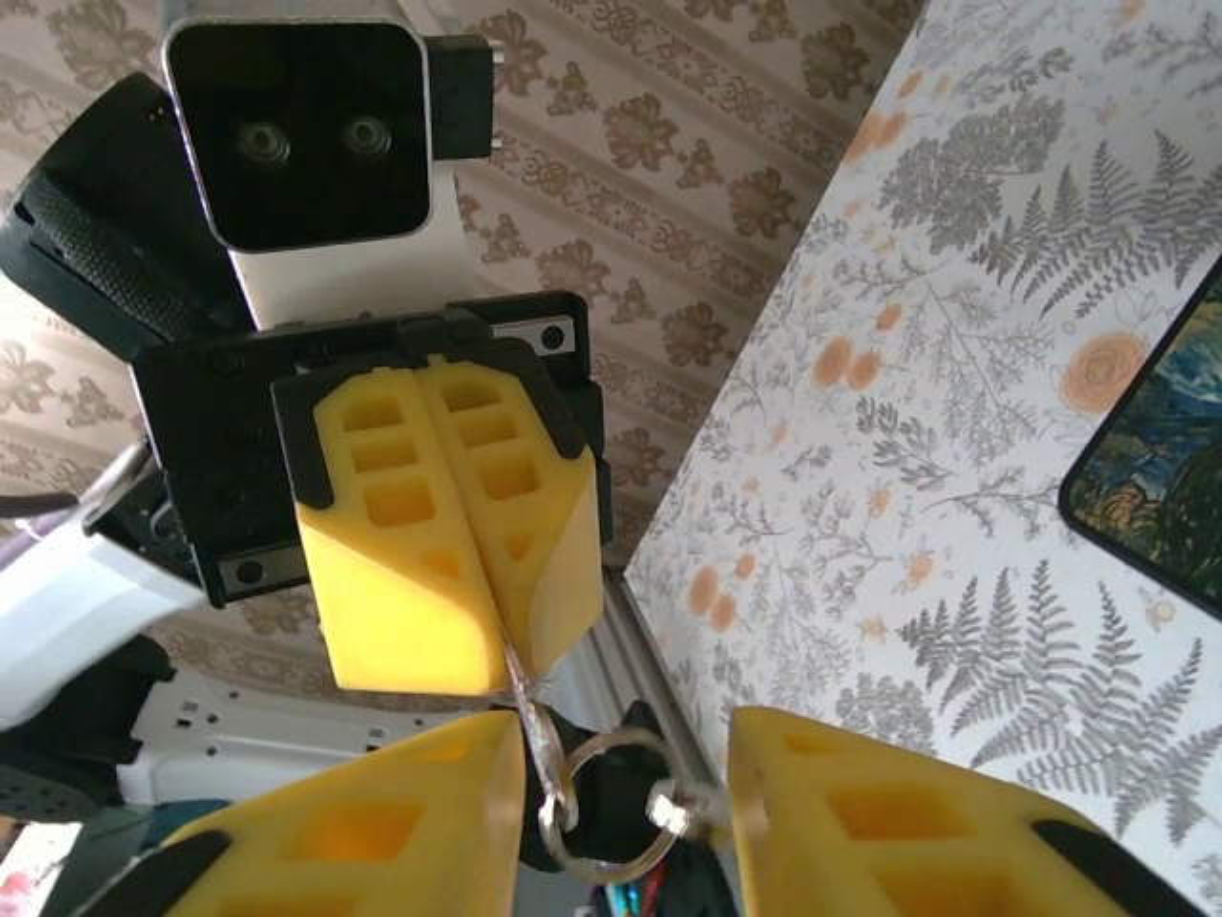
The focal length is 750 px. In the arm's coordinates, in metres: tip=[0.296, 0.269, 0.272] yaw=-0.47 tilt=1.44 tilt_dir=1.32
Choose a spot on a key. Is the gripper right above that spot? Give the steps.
Key: pixel (518, 673)
Spot straight below the gripper: right of the picture
Error right in the picture ≈ -0.013 m
Error up in the picture ≈ 0.014 m
Picture right, in the arm's axes = (cos(yaw), sin(yaw)) = (cos(-0.47), sin(-0.47)) = (0.892, -0.453)
Picture up, in the arm's axes = (-sin(yaw), cos(yaw)) = (0.453, 0.892)
Move = error right * picture right + error up * picture up = -0.013 * (0.892, -0.453) + 0.014 * (0.453, 0.892) = (-0.005, 0.018) m
New position = tip + move = (0.296, 0.269) + (-0.005, 0.018) = (0.291, 0.287) m
Distance to move = sqrt((-0.005)^2 + 0.018^2) = 0.019 m
Lined up (within 0.02 m)? 0.019 < 0.02, so yes
